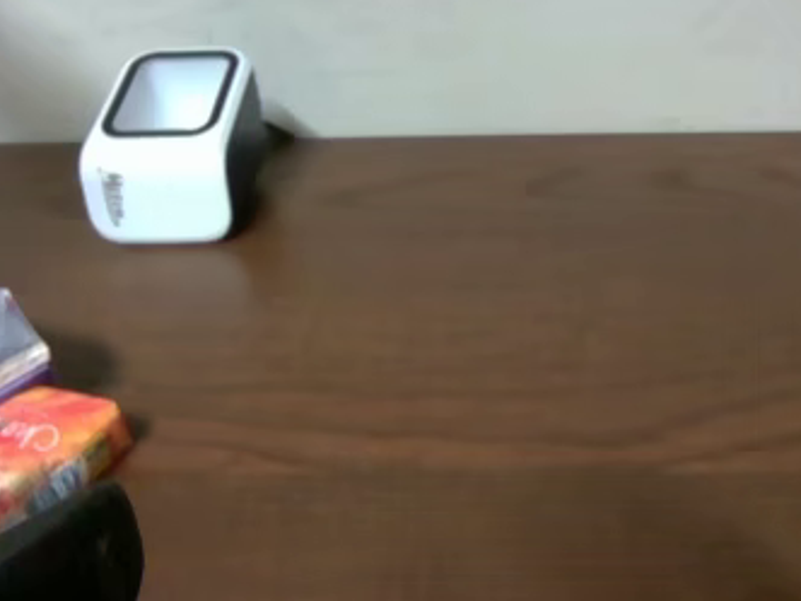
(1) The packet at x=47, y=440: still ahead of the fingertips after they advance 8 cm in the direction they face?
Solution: yes
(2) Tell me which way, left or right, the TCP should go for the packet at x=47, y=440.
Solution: left
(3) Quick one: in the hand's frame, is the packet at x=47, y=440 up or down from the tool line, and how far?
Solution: down: 11.3 cm
